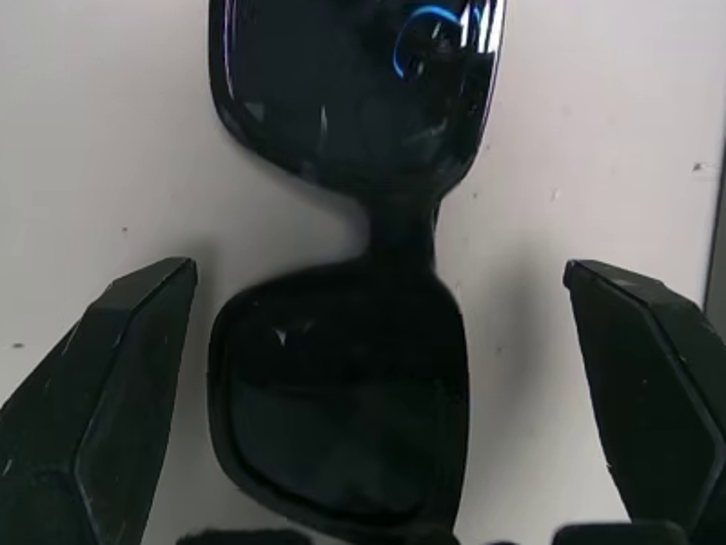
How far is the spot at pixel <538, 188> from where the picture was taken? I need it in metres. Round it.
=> Its depth is about 0.16 metres.
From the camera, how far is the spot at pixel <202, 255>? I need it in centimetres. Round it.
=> Roughly 14 centimetres.
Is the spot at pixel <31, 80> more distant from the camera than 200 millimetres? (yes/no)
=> no
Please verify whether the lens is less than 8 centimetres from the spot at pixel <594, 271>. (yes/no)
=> no
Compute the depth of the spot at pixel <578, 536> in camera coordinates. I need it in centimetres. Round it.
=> About 7 centimetres.
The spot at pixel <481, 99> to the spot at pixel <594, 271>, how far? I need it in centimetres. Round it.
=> roughly 4 centimetres
